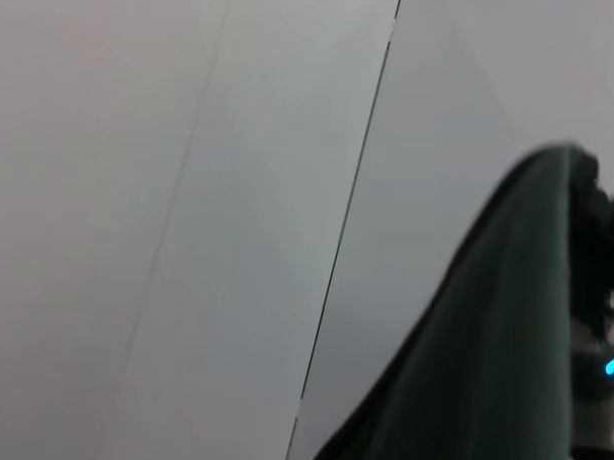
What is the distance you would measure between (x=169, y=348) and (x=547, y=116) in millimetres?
644

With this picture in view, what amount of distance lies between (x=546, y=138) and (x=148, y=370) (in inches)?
25.79

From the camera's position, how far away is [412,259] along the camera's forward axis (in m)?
0.939

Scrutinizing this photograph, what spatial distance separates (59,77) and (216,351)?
373 mm

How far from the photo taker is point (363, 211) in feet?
3.223

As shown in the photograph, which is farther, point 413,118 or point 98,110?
point 413,118

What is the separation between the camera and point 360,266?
0.960m

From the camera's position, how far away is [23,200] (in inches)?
20.28

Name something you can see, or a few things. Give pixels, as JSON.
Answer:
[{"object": "towel", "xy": [488, 369]}]

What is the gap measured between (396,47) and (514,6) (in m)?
0.191

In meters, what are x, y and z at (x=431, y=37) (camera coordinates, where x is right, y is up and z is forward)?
(0.204, 0.317, 1.023)

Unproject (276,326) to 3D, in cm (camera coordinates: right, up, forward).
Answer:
(-4.2, -13.4, 85.8)

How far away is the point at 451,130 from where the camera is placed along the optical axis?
975mm

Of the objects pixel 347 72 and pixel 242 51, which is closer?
pixel 242 51

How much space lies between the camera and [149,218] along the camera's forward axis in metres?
0.636

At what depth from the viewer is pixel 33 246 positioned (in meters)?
0.529

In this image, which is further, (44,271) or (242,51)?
(242,51)

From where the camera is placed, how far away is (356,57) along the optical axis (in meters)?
0.968
